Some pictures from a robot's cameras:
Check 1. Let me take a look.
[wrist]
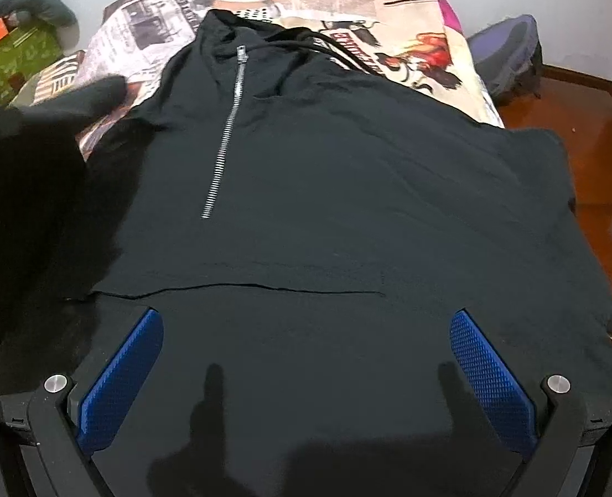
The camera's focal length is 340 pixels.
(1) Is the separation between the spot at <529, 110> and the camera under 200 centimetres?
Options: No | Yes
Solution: Yes
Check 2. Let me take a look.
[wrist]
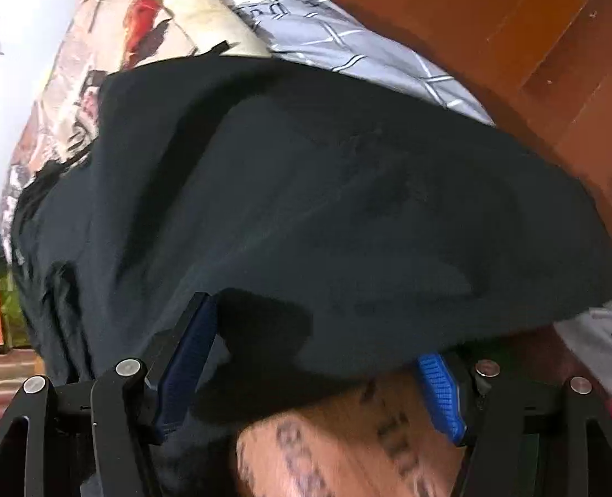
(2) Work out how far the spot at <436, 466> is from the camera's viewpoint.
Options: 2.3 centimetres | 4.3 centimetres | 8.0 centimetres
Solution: 8.0 centimetres
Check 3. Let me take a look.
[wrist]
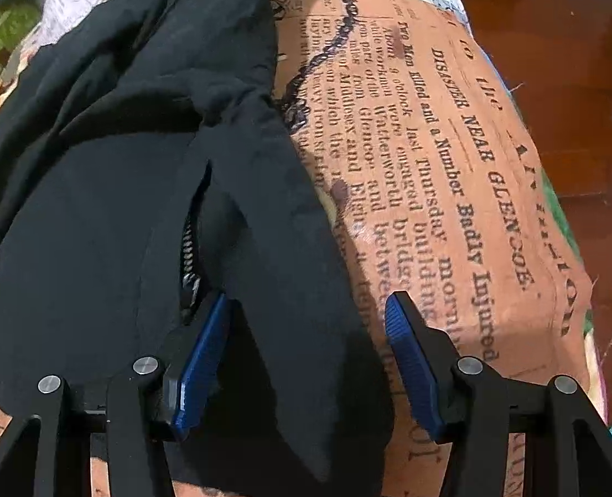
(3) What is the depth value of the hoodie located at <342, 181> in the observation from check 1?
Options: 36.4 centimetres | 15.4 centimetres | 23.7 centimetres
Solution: 23.7 centimetres
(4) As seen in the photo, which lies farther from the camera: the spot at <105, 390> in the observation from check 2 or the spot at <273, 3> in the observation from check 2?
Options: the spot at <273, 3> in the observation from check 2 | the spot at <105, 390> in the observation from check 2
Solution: the spot at <273, 3> in the observation from check 2
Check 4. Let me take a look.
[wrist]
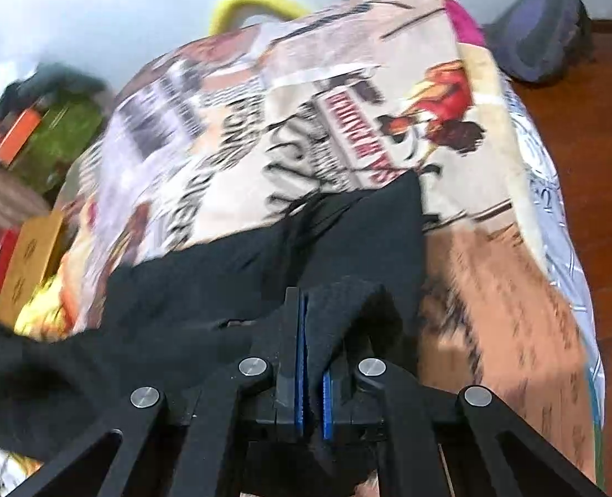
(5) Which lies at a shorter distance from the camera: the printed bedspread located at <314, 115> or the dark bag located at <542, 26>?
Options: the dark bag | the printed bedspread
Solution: the printed bedspread
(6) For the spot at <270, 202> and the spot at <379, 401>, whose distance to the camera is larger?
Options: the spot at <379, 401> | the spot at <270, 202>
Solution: the spot at <270, 202>
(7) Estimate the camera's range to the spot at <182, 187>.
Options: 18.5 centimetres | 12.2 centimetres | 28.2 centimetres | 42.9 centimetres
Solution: 42.9 centimetres
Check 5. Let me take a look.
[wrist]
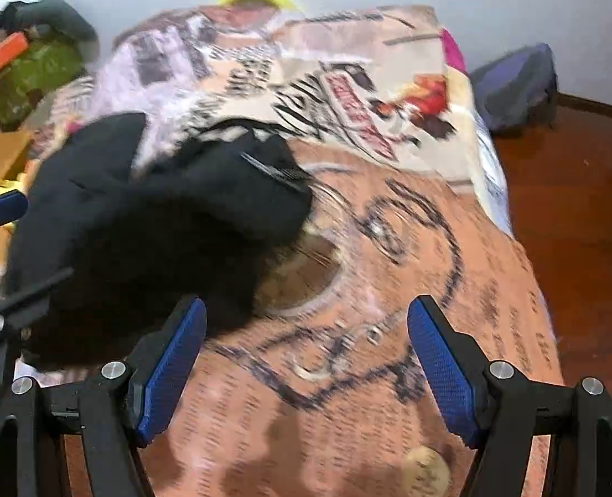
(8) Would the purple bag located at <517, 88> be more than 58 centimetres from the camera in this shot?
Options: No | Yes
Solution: Yes
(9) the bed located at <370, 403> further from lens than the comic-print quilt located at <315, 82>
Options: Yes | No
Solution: No
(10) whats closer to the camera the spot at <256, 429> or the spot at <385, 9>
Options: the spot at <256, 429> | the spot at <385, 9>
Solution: the spot at <256, 429>
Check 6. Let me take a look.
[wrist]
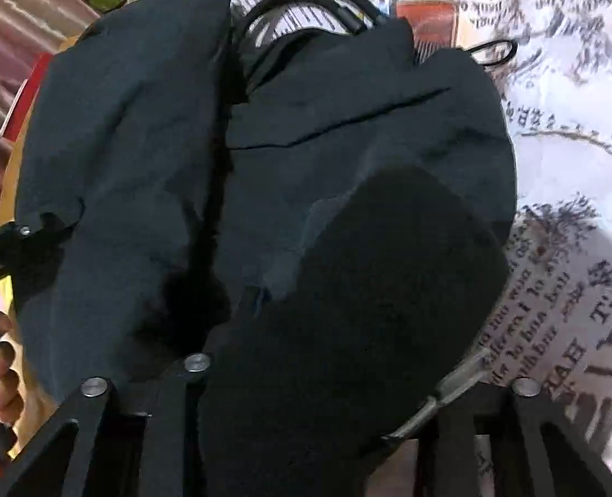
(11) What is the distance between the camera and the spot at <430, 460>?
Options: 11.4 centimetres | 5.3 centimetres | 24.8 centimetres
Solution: 5.3 centimetres
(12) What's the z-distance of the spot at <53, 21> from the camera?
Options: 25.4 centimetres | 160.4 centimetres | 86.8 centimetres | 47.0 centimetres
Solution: 86.8 centimetres
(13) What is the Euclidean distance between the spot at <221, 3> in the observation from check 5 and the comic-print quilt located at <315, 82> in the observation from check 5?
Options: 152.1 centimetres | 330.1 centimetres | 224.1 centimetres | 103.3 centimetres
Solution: 103.3 centimetres
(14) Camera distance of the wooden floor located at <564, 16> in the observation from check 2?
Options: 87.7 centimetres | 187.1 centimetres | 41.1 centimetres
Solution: 41.1 centimetres
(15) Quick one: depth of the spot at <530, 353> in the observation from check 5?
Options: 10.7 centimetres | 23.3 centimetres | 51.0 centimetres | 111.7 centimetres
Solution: 23.3 centimetres
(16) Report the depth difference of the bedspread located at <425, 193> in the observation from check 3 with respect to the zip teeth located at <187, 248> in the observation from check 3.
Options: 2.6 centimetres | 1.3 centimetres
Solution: 2.6 centimetres
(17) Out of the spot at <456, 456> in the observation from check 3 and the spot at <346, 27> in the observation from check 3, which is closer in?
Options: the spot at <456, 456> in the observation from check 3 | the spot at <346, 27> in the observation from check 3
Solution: the spot at <456, 456> in the observation from check 3
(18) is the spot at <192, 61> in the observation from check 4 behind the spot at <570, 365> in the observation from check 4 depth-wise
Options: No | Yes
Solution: Yes
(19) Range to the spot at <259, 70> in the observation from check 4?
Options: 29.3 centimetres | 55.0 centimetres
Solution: 55.0 centimetres
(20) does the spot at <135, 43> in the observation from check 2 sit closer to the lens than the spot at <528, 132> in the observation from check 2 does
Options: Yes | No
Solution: Yes
